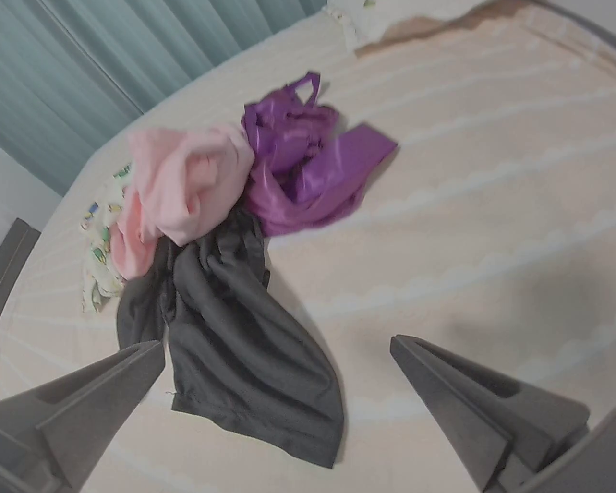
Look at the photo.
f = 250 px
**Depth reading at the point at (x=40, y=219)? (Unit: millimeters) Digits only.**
1599

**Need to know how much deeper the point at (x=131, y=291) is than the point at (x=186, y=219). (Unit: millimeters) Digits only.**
54

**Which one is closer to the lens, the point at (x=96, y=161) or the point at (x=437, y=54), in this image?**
point at (x=437, y=54)

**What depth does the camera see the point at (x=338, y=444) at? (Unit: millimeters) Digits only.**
141

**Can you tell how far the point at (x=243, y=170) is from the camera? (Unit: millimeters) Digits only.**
239

